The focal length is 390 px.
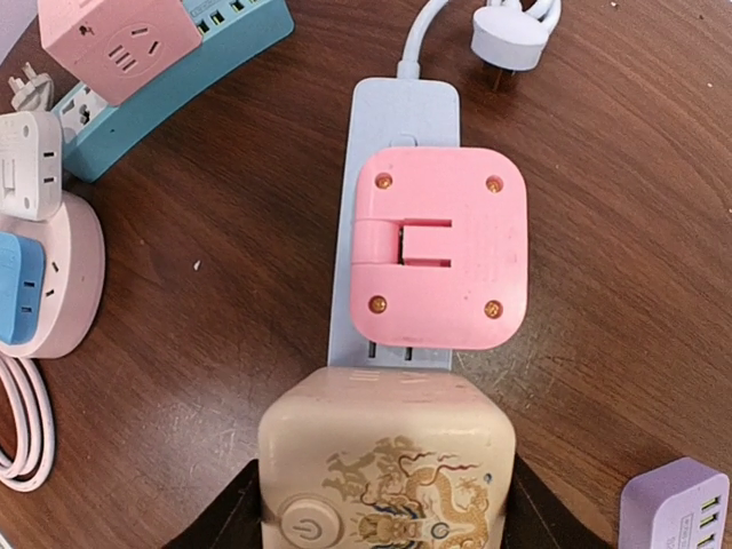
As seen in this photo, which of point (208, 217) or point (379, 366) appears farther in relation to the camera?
point (208, 217)

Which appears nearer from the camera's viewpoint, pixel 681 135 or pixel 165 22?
pixel 165 22

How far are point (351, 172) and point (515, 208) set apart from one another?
6.2cm

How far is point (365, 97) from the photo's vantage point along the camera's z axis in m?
0.145

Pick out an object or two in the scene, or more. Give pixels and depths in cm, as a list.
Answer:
- strip [400,114]: 14.2 cm
- pink plug [437,245]: 11.7 cm
- beige cube plug [386,469]: 7.0 cm

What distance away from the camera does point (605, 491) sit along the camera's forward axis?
143 millimetres

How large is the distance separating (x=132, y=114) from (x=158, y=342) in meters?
0.121

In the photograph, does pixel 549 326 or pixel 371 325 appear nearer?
pixel 371 325

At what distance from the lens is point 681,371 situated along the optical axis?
14.8 cm

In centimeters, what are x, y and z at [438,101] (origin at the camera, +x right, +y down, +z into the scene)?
(2.7, -6.8, 14.2)

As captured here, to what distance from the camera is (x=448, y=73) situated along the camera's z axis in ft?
0.593

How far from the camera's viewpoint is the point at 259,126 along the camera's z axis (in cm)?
18.4

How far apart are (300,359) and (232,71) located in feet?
0.532

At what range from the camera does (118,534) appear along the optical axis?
155mm

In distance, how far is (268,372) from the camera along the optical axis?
6.47 inches

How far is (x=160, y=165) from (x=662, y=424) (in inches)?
11.65

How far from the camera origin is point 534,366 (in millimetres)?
156

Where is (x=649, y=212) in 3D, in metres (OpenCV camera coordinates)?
(0.142, -0.031, 0.162)
